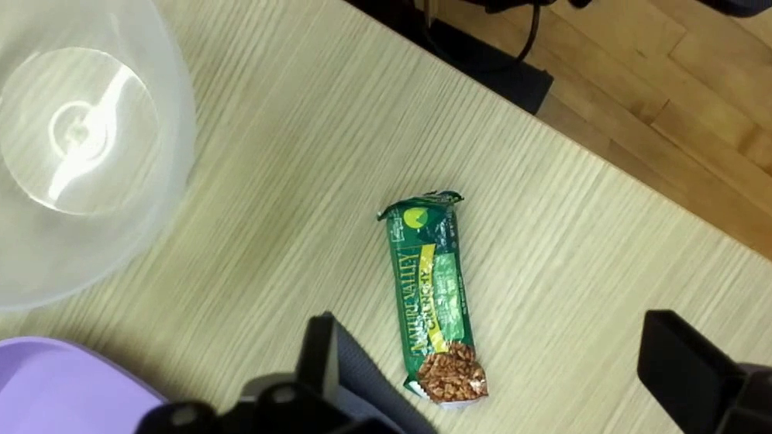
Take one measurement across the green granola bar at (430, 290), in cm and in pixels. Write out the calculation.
Physical span ≈ 13.1 cm
Edges: (419, 196), (445, 406)
Apparent span = sqrt((445 - 419)^2 + (406 - 196)^2) = 212 px
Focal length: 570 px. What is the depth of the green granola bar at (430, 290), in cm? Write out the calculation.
Distance = focal length * physical span / apparent span = 570 * 13.1 / 212 = 35.2 cm
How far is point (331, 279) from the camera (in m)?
0.367
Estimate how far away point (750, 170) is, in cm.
104.0
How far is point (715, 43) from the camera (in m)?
1.018
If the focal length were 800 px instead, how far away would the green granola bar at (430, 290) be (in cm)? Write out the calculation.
Distance = focal length * physical span / apparent span = 800 * 13.1 / 212 = 49.4 cm
